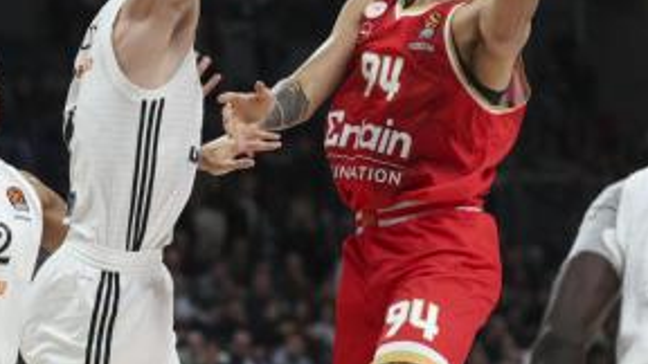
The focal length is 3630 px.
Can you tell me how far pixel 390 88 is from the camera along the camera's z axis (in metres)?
12.3

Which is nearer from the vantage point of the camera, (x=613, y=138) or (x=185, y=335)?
(x=185, y=335)

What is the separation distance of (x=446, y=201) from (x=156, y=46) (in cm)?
120

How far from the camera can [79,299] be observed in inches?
458

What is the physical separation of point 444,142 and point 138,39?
1.16m

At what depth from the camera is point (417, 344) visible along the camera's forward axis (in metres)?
11.4

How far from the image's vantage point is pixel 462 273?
11.9 metres

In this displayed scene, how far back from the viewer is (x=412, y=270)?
39.1 ft

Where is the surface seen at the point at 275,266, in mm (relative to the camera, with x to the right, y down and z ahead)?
(-489, 853, 36755)

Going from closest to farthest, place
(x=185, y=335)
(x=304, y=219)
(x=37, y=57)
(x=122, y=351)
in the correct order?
(x=122, y=351), (x=185, y=335), (x=304, y=219), (x=37, y=57)

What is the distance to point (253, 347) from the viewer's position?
29213 mm

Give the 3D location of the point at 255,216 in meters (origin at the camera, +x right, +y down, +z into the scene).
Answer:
(-0.71, 0.36, 37.74)

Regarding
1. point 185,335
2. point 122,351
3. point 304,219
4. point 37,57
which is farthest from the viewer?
point 37,57

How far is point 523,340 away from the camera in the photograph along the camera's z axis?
34406mm

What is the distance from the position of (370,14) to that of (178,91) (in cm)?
119

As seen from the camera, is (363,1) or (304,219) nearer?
(363,1)

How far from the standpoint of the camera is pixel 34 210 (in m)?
13.7

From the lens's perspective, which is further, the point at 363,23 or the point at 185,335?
the point at 185,335

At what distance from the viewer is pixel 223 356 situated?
2760 centimetres

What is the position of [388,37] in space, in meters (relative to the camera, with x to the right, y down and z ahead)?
(0.22, -0.50, 12.45)

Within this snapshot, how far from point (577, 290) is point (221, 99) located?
4579 millimetres

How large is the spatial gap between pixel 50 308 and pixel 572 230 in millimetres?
28024

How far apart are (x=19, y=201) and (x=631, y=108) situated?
4210cm
